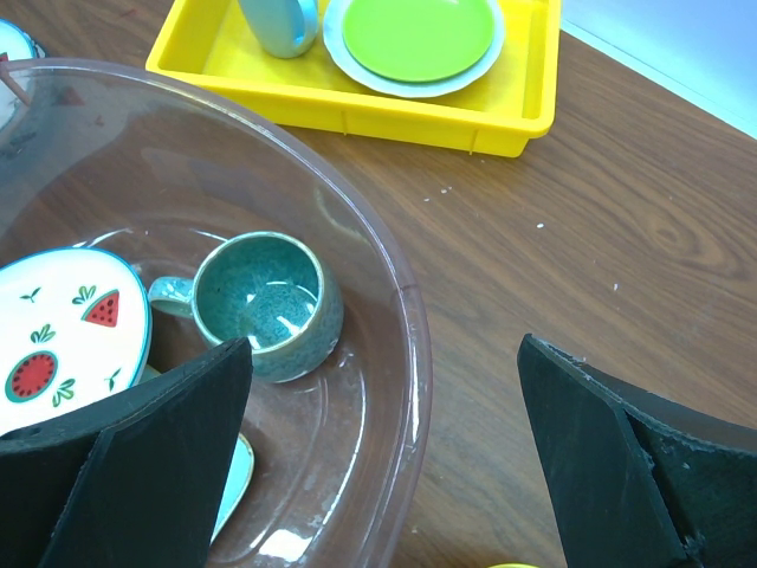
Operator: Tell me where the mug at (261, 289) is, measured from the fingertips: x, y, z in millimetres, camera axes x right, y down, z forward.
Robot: -106, -20, 246
